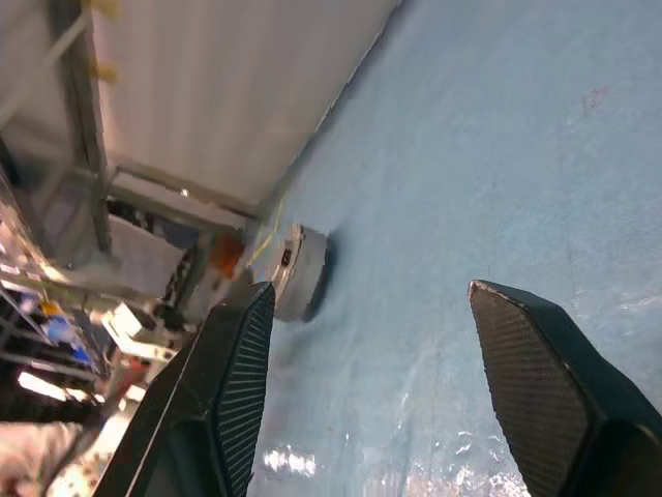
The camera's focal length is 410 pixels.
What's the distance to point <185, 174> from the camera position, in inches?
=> about 38.5 inches
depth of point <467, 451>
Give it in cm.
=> about 17.2 centimeters
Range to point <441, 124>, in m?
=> about 0.305 meters
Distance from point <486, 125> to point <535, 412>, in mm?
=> about 212 millimeters
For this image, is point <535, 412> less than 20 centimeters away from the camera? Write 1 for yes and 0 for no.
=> 1
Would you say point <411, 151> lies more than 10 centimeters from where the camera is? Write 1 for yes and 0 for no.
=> 1
